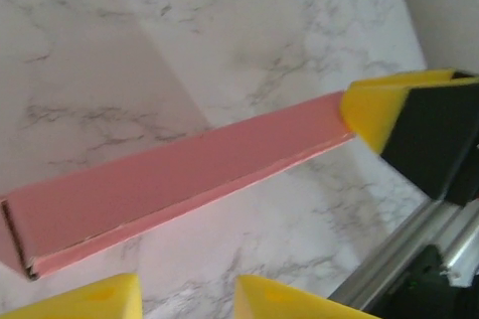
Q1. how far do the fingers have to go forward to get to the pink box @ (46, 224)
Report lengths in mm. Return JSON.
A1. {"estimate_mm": 38}

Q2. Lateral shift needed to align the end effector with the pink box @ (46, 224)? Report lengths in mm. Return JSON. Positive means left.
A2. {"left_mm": 48}

